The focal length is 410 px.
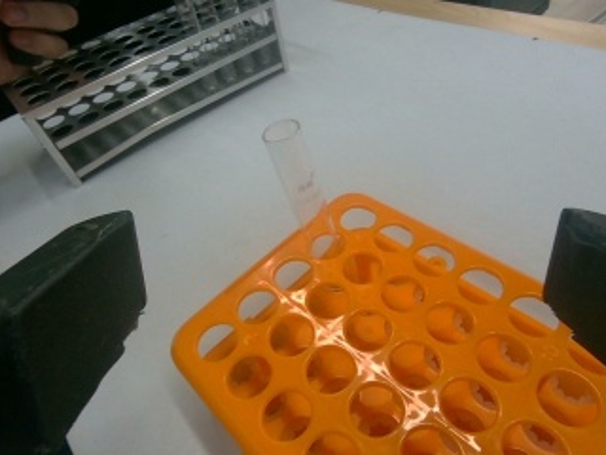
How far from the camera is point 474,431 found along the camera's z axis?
135 mm

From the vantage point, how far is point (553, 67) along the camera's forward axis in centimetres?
35.9

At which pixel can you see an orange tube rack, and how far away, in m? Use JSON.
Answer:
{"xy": [368, 370], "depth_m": 0.153}

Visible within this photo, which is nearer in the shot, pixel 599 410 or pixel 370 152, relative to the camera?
pixel 599 410

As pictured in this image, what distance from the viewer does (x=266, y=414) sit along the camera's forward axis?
5.88 inches

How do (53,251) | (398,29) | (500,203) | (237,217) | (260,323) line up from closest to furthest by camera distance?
(53,251) < (260,323) < (500,203) < (237,217) < (398,29)

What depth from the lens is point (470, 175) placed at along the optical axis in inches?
11.20

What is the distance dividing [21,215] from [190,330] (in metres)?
0.260

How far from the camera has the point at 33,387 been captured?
59 mm

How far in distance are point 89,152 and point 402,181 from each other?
10.55 inches

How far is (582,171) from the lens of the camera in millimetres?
268

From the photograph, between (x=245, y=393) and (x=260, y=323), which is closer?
(x=245, y=393)

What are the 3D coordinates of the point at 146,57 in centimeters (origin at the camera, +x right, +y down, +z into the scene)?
(-13.2, -14.4, 35.1)

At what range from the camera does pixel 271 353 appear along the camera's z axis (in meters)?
0.165

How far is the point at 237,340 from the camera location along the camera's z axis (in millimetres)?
172

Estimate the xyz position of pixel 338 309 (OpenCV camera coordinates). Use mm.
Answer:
(15, 36, 178)

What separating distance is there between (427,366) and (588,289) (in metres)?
0.090

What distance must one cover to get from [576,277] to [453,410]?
84 mm
